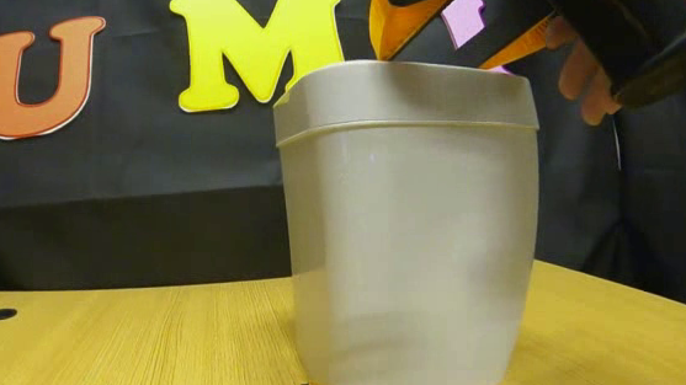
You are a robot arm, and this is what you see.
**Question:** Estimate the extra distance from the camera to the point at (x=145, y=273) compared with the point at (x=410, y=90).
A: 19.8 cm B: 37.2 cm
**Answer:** B: 37.2 cm

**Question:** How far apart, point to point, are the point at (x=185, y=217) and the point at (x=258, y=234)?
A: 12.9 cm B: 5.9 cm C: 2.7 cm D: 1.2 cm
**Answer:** A: 12.9 cm

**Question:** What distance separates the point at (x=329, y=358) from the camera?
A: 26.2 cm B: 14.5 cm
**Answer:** A: 26.2 cm

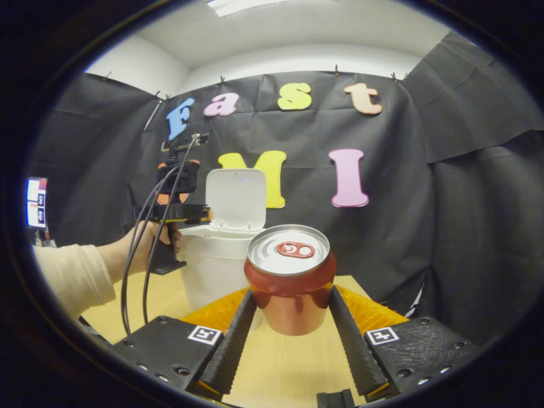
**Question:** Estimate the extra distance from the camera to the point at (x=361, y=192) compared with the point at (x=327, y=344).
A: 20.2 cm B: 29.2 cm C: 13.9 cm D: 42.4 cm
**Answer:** D: 42.4 cm

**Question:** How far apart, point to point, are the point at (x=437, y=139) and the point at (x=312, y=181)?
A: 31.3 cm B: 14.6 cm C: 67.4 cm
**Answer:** C: 67.4 cm

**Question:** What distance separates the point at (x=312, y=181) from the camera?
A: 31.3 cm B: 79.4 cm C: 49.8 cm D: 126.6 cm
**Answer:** B: 79.4 cm

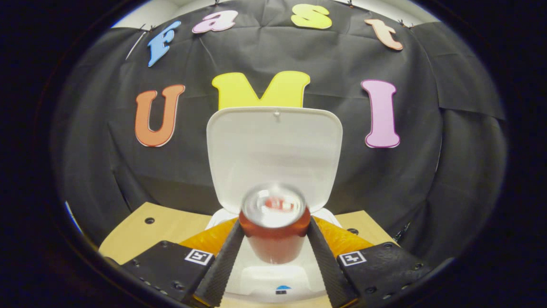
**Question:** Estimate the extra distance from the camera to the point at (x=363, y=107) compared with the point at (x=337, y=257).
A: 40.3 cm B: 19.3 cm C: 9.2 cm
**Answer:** A: 40.3 cm

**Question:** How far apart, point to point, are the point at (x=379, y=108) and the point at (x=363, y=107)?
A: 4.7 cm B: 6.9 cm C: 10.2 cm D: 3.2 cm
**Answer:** B: 6.9 cm

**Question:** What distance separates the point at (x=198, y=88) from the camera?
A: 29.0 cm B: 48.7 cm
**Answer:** B: 48.7 cm

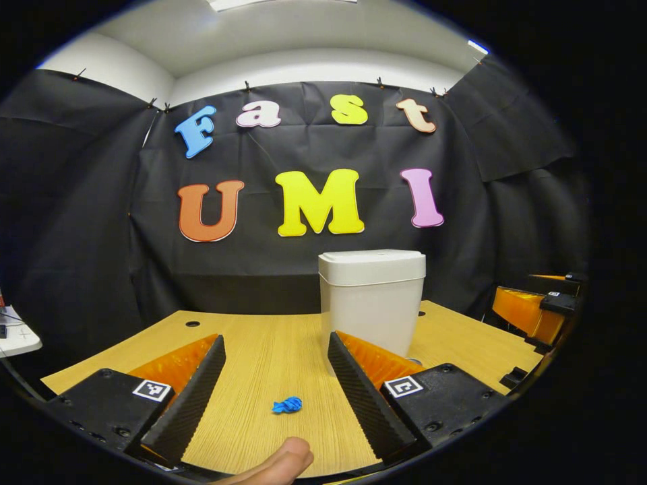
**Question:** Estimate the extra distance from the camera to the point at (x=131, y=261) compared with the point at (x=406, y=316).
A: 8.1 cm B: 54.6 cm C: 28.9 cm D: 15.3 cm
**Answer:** C: 28.9 cm

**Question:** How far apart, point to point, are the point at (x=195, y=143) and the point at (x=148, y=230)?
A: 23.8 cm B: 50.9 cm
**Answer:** B: 50.9 cm

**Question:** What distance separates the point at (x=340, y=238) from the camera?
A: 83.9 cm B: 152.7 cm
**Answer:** A: 83.9 cm

